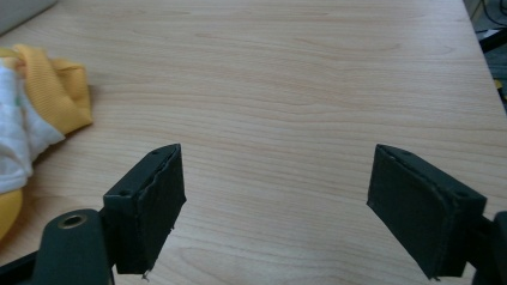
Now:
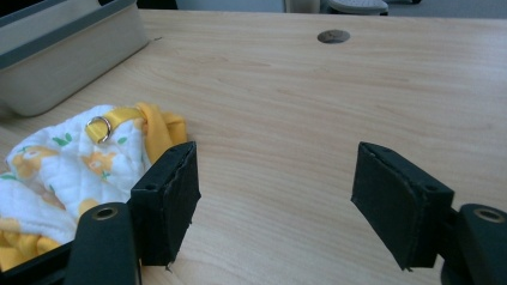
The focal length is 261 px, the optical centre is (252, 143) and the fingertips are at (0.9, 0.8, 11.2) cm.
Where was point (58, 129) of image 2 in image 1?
out of view
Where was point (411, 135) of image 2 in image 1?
[326, 61]
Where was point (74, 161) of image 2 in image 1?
out of view
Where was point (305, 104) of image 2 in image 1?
[222, 45]
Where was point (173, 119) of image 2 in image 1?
[67, 65]
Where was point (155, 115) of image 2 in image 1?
[38, 58]
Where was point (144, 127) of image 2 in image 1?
[20, 69]
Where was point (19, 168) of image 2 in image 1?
out of view
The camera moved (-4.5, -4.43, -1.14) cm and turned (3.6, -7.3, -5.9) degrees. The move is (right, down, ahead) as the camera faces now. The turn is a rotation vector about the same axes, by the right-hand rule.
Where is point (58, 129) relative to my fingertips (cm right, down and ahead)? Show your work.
Same point in image 1: out of view, so can't triangulate
Estimated depth ≈ 21.1 cm
Right of the camera ≈ -15.9 cm
Down from the camera ≈ -1.1 cm
From the fingertips = (right, down, depth) − fingertips = (-15.9, -1.1, 21.1) − (0.9, 0.8, 11.2) = (-16.8, -1.9, 9.9) cm
Between the fingers? no
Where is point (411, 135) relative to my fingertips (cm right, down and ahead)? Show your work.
Same point in image 1: (326, 61)
Lens distortion: small
Without the rotation = (326, 61) rotated by (-3.6, 7.3, 5.9) degrees = (369, 85)
Disparity in y = 85 − 135 = -50 px
Pixels from centre = 85 − 143 = -58 px
Depth = (focal length × move down − pixels from centre × move ahead) / disparity = (261 × (-4.43) − (-58) × (-1.14)) / (-50) = (-1156.23 − 66.12) / (-50) = -1222.35 / (-50) = 24.4 cm
Right of the camera = (x − centre x) × depth / focal length = (411 − 252) × 24.4 / 261 = 14.9 cm
Down from the camera = (y − centre y) × depth / focal length = (135 − 143) × 24.4 / 261 = -0.7 cm
From the fingertips = (right, down, depth) − fingertips = (14.9, -0.7, 24.4) − (0.9, 0.8, 11.2) = (14.0, -1.5, 13.2) cm
Between the fingers? no
